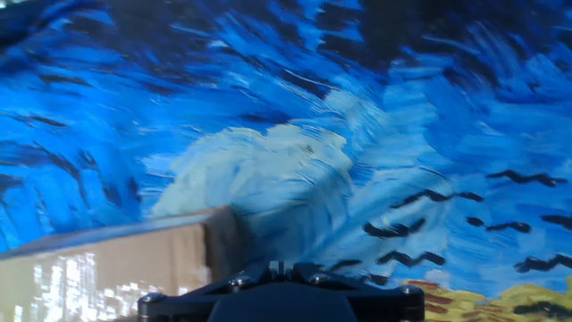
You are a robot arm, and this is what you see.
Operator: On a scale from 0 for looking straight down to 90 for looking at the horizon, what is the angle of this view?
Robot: Roughly 1°
